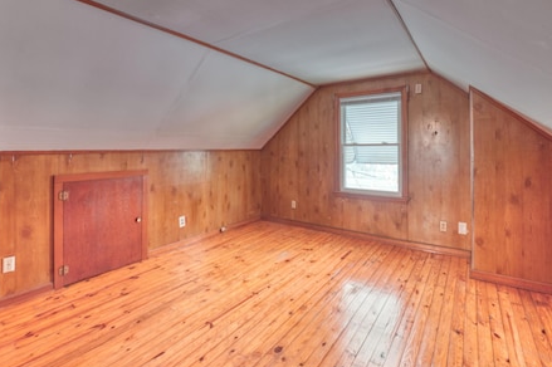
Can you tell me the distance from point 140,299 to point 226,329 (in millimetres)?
906

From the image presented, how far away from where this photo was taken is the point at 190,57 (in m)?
2.40

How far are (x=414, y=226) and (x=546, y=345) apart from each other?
1.86 metres

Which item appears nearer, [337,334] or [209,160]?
[337,334]

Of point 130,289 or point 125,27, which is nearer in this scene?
point 125,27

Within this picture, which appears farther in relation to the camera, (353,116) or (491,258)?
(353,116)

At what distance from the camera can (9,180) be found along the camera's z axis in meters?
2.49

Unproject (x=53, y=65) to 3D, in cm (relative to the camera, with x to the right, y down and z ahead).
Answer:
(-142, -76, 193)

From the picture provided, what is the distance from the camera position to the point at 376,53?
2.70 m

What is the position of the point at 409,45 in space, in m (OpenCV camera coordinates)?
(1.19, -1.23, 2.51)

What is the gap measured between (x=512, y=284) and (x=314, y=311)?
1830mm

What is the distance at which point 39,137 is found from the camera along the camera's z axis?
2469 millimetres

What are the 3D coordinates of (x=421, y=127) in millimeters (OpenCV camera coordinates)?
(1792, -692, 3500)

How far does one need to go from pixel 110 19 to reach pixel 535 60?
7.41 feet

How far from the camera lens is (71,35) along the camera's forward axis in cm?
179

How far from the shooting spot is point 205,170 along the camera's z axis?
13.8 ft

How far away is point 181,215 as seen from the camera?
392cm

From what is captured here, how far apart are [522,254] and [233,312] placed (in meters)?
2.54

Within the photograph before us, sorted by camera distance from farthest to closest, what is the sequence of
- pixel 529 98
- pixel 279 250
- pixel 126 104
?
pixel 279 250
pixel 126 104
pixel 529 98

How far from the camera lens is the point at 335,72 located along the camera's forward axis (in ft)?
11.2

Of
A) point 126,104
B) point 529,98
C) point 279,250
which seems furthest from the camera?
point 279,250

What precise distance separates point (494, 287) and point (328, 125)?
2695mm

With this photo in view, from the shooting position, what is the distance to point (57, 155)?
9.05ft
